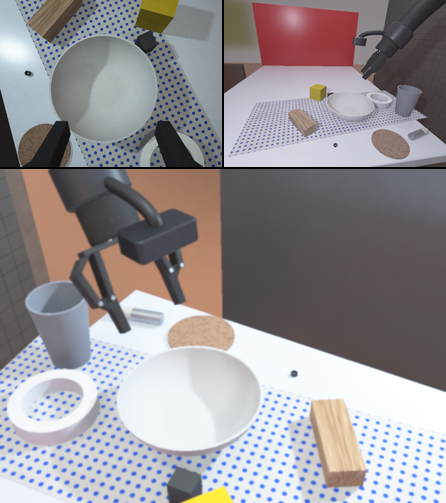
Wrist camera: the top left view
Operator: Do I correct left or right to get aligned with the cube at pixel column 156, row 14?
Robot: right
Operator: Q: how far are the fingertips from the roll of tape at pixel column 152, row 143? In centimeters, please.
Robot: 15.7
Operator: Hey, is the block at pixel column 146, row 42 within 40 cm of your fingertips right now?
Robot: Yes.
Operator: Please estimate how far the cube at pixel column 156, row 14 lies ahead of the gripper tips along its pointing axis. In centimeters, please.
Robot: 16.7
